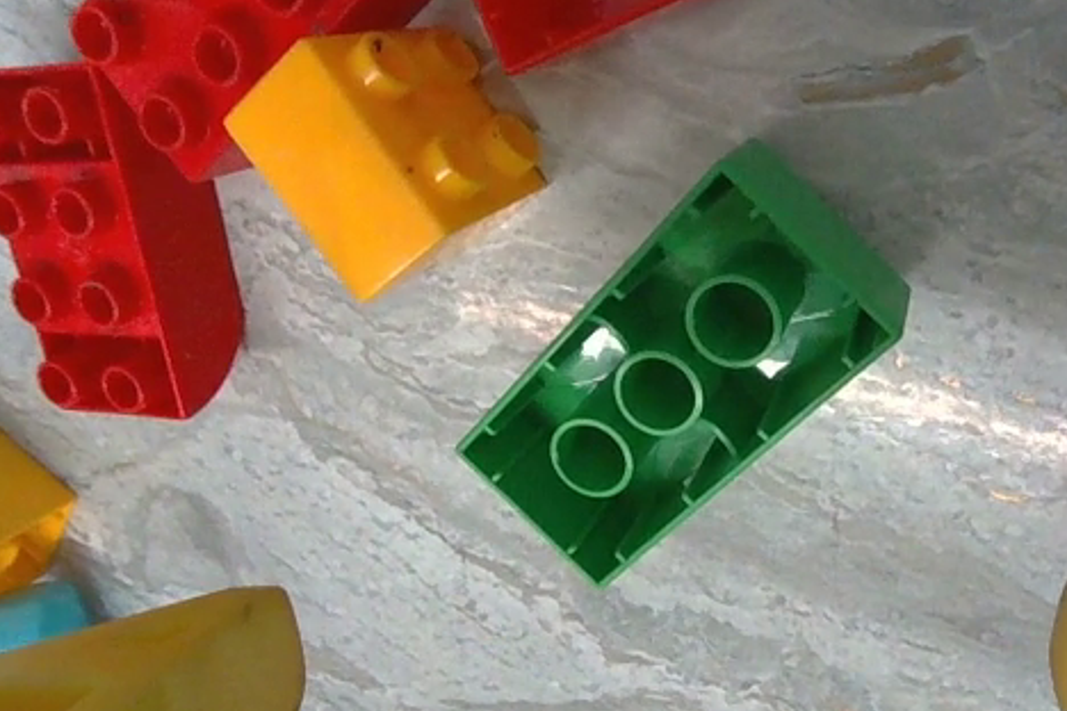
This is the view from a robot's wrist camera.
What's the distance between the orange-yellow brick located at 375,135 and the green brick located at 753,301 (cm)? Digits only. 5.6
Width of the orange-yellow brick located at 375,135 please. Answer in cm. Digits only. 3.5
